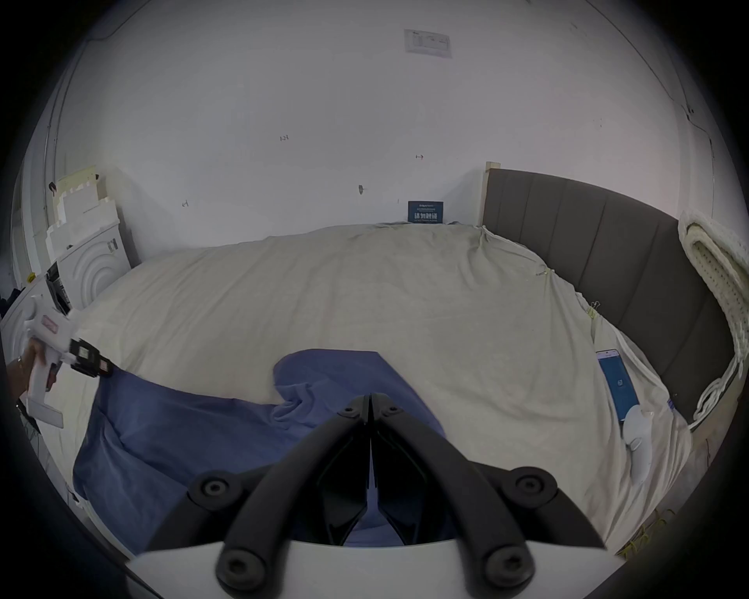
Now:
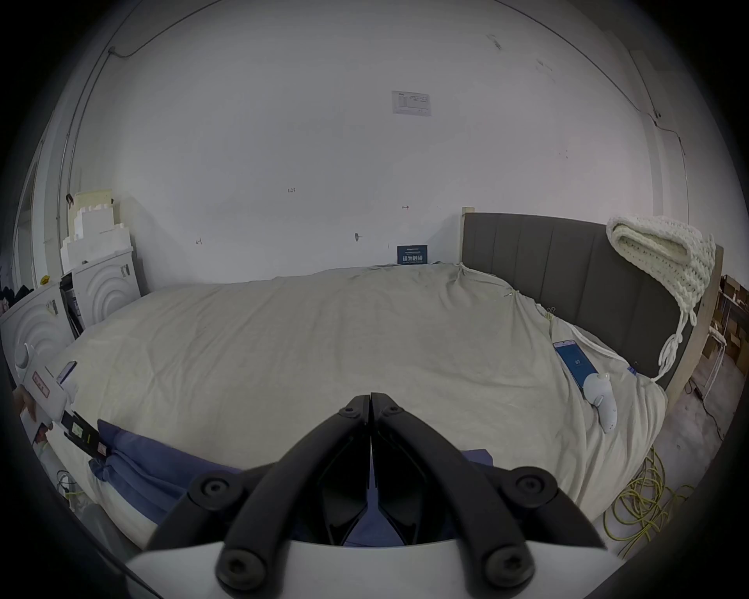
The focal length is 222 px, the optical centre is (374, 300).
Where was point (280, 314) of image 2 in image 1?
[261, 287]
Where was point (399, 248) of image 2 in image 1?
[410, 204]
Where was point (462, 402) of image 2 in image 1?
[485, 443]
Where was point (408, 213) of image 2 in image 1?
[422, 163]
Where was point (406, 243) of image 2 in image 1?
[419, 199]
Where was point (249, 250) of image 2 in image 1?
[238, 209]
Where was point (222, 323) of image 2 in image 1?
[196, 301]
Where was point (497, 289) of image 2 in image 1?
[529, 265]
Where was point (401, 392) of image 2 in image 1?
hidden
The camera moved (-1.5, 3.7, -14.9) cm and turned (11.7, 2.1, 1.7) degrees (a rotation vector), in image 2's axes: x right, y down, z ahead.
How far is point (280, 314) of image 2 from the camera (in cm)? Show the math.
Same point in image 1: (261, 287)
Lens distortion: too large to triangulate
Depth by eye ≈ 65.3 cm
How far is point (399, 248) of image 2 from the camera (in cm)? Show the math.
Same point in image 1: (410, 204)
Lens distortion: small
With the camera's turn undone = (410, 204) rotated by (-11.7, -2.1, -1.7) degrees = (398, 254)
Parallax in y = 254 - 248 = 6 px, too small to triangulate
Depth by eye ≈ 121.5 cm
